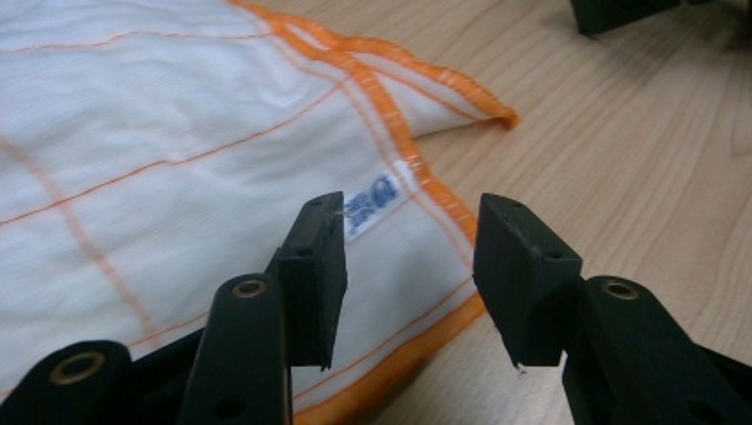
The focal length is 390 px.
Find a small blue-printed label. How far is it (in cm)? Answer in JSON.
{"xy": [369, 202], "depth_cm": 12.7}
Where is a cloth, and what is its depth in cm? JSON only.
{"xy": [197, 112], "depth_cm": 11.8}
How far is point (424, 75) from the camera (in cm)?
14.0
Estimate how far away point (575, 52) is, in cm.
18.3
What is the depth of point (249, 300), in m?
0.07
